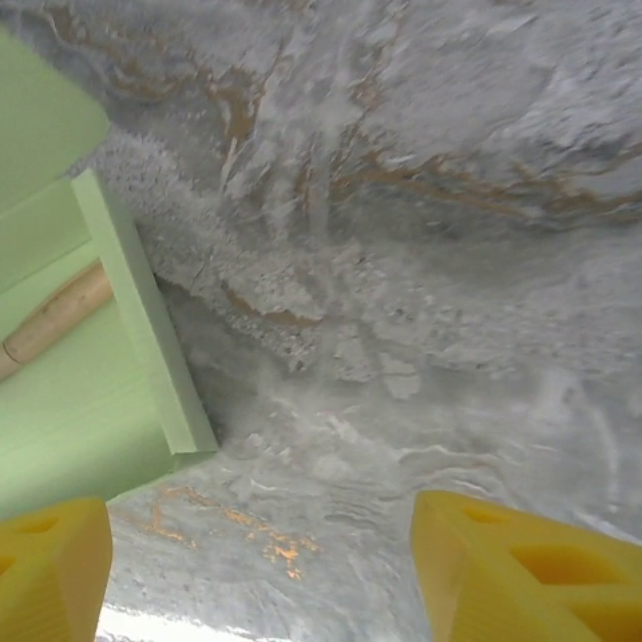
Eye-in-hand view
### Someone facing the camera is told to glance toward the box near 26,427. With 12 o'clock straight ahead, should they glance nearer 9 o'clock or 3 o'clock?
3 o'clock

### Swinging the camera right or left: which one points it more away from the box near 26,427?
right

